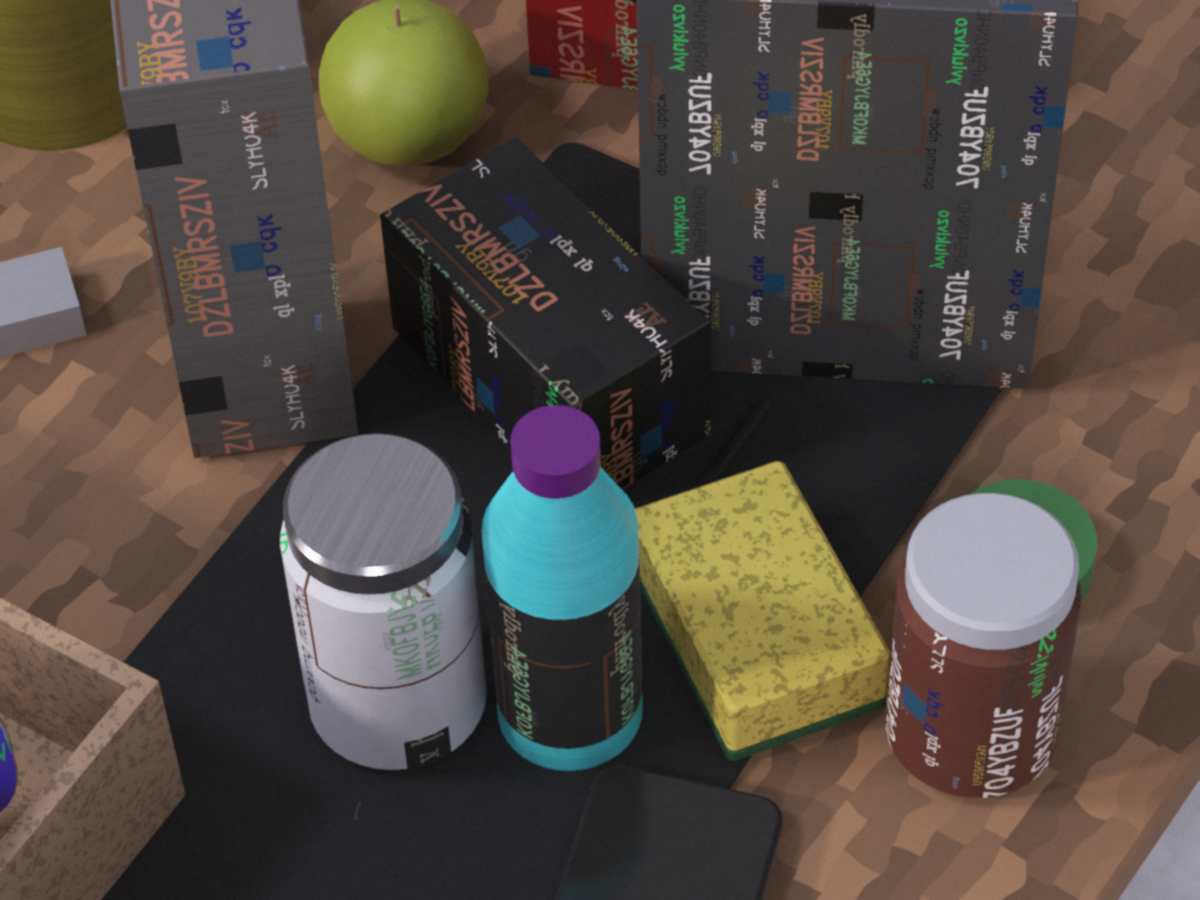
The direct distance between the jar at <384, 600> and the surface at <649, 156> works out to 21 centimetres.
In this image, the depth of the jar at <384, 600> is roughly 109 centimetres.
The scene depth at the sponge at <759, 611> is 117 centimetres.
Seen from the camera, the bottle at <563, 597> lies at a depth of 108 centimetres.
Measured from the camera, the closer of the surface at <633, 89> and the surface at <601, 348> is the surface at <601, 348>.
The range from the camera to the surface at <438, 263> is 123 centimetres.
Measured from the camera, the box at <546, 311> is 122 centimetres away.
